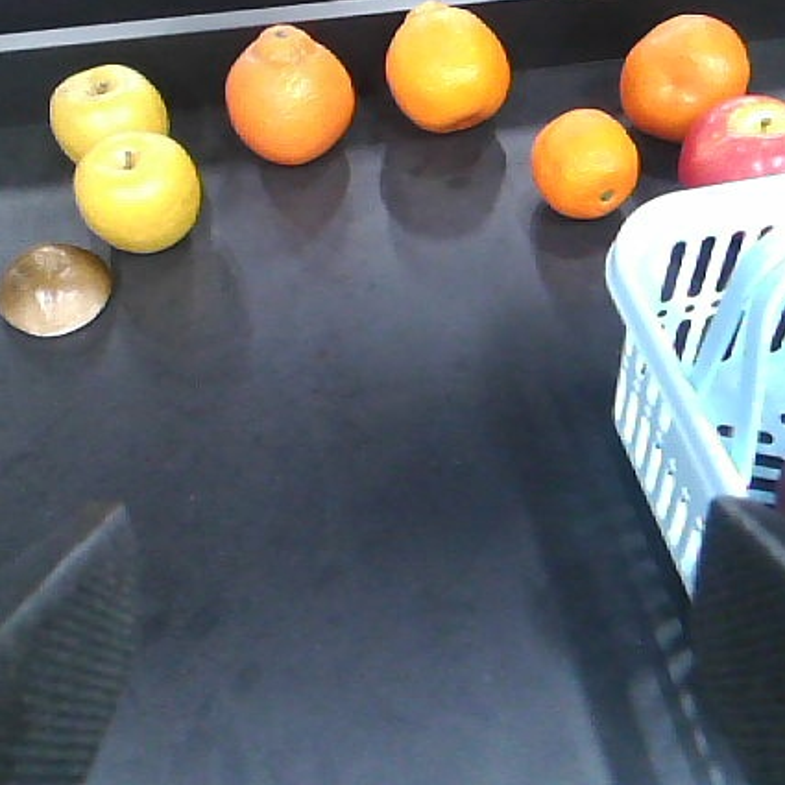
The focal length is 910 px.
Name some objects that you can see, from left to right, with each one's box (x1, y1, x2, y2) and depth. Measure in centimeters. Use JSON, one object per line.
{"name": "yellow apple", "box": [50, 65, 170, 163], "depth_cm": 64.2}
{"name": "yellow apple", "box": [74, 131, 201, 253], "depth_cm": 59.5}
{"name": "orange fruit", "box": [225, 24, 356, 164], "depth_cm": 64.8}
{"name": "orange fruit", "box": [386, 0, 512, 133], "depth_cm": 65.8}
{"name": "orange fruit", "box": [532, 109, 641, 220], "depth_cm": 61.5}
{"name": "orange fruit", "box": [619, 13, 750, 142], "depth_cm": 65.3}

